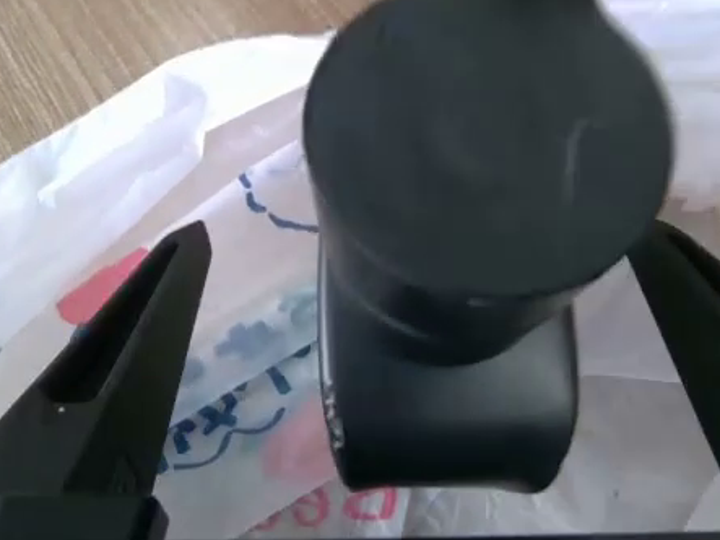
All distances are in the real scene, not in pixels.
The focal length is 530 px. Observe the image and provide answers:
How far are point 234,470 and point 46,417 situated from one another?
0.261 feet

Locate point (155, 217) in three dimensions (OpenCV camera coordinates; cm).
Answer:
(-5.2, -1.3, 13.7)

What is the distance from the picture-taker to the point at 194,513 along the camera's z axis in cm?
14.2

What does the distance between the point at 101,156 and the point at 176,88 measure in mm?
25

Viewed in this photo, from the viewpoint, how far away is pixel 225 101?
0.444ft

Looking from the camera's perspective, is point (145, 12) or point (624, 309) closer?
point (624, 309)

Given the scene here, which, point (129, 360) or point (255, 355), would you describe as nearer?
point (129, 360)

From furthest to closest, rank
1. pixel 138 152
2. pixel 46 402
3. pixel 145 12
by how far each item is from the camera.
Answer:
pixel 145 12, pixel 138 152, pixel 46 402

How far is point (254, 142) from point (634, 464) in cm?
13.1

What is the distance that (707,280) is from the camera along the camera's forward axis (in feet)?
0.315

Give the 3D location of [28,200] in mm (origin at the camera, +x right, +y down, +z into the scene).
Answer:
(-77, -16, 123)

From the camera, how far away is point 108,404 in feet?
0.249

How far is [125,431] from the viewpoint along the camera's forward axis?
0.081 metres

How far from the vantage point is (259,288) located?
0.146 meters

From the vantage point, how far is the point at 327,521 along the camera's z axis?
0.460 feet

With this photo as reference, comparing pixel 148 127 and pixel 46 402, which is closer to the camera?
pixel 46 402

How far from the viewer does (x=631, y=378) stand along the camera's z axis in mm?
147

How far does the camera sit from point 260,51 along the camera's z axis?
5.24 inches

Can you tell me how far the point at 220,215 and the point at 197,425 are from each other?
0.188 ft

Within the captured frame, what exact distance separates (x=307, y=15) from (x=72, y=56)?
0.294 feet

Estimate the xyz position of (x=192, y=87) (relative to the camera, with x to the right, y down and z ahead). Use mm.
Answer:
(-43, -47, 135)

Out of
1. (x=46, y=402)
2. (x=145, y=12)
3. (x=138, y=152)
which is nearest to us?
(x=46, y=402)
